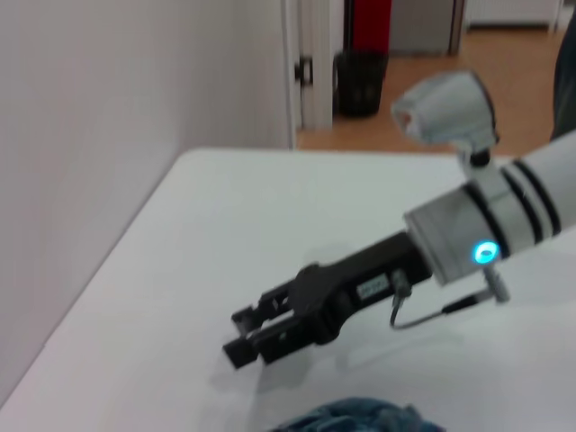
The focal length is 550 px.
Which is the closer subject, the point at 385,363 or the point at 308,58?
the point at 385,363

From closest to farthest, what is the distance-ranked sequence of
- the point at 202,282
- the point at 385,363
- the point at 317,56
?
the point at 385,363
the point at 202,282
the point at 317,56

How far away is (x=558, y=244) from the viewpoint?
52.2 centimetres

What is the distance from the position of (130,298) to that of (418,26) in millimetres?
2841

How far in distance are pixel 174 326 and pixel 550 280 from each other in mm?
329

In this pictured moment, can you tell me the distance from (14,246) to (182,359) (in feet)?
0.497

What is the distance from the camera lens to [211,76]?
806 millimetres

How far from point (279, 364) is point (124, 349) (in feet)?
0.421

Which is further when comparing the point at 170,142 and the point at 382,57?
the point at 382,57

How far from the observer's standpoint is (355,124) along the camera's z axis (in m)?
2.443

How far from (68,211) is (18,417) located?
0.167 m

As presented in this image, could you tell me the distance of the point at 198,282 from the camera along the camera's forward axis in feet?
1.677

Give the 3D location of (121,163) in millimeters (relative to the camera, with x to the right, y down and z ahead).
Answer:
(-163, -57, 559)

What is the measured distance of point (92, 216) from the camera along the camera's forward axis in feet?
1.678

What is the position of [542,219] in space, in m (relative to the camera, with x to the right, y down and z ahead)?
(0.155, 0.000, 0.330)

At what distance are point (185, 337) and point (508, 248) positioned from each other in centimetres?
26.1

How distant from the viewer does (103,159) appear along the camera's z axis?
521 mm

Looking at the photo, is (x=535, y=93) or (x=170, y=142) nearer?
(x=170, y=142)

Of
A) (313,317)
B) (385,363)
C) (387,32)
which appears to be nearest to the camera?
(313,317)

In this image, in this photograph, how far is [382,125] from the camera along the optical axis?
242.0cm

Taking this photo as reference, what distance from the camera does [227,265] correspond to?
528mm

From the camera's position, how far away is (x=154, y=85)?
61.7cm

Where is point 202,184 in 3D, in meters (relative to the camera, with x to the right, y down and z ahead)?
(-0.095, -0.042, 0.651)
